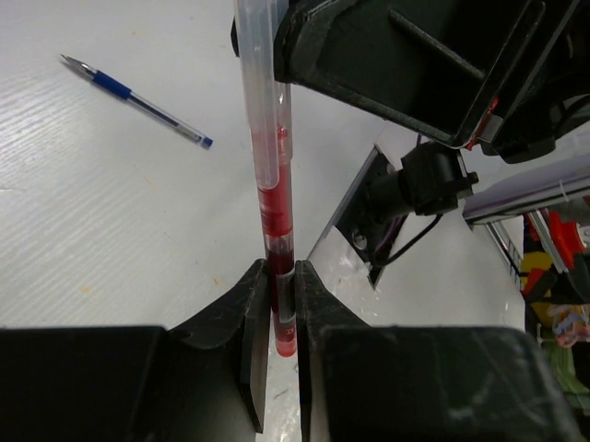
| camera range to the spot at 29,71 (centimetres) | 26.5 |
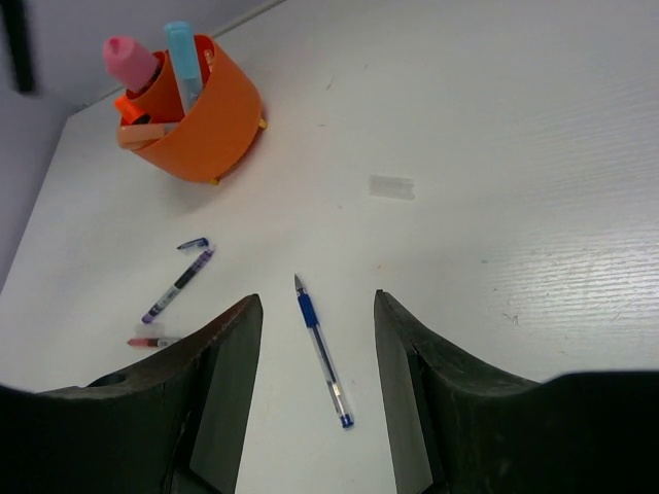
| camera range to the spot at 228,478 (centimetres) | 10.0 |
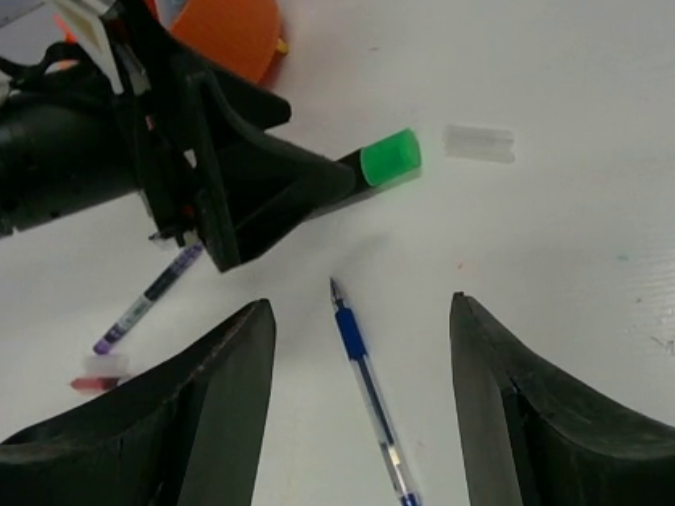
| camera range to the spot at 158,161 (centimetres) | 27.4 |
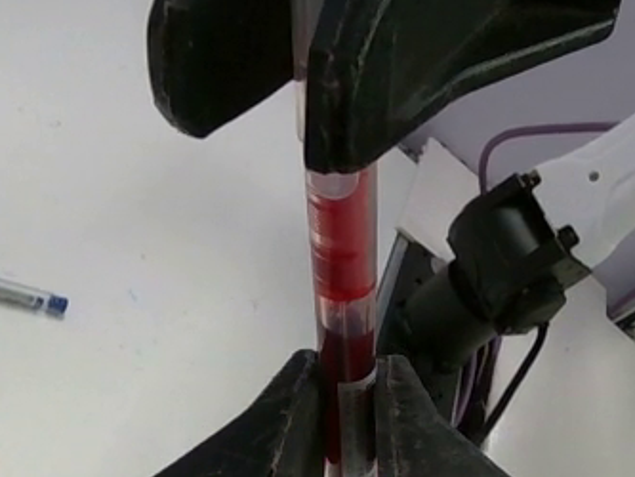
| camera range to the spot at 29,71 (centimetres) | 49.0 |
